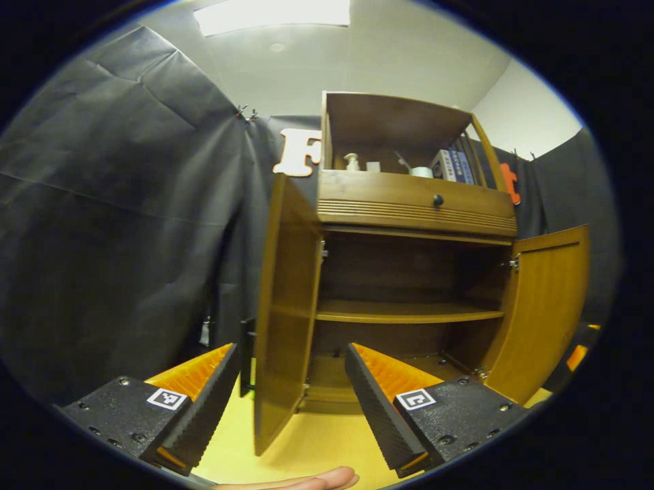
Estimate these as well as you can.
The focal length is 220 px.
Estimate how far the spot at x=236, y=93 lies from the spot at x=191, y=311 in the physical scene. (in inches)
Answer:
Around 55.2 in, point to point.
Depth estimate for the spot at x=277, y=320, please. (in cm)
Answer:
Approximately 22.7 cm.
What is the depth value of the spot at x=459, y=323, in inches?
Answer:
26.2 in, roughly.
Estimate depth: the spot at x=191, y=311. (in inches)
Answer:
That's 21.7 in.
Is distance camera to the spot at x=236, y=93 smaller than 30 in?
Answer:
Nope.
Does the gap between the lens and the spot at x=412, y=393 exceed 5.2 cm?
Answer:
Yep.
